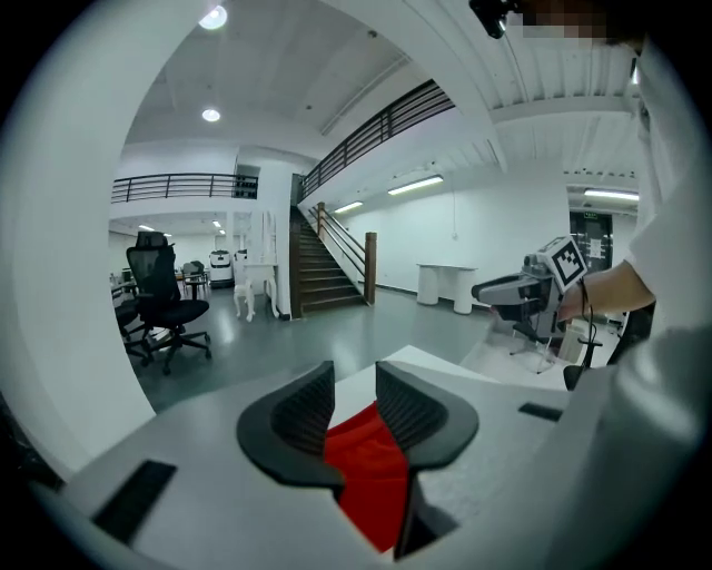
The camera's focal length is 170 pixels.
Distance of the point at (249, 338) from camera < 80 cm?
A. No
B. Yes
A. No

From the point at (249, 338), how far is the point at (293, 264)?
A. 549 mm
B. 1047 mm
B. 1047 mm

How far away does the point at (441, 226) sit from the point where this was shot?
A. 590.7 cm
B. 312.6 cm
B. 312.6 cm

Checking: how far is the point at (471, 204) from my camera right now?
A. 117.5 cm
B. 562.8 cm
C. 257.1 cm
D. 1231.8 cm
C. 257.1 cm

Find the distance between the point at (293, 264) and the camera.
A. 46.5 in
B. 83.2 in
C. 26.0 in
B. 83.2 in

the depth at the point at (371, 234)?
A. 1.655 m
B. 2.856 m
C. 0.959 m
B. 2.856 m

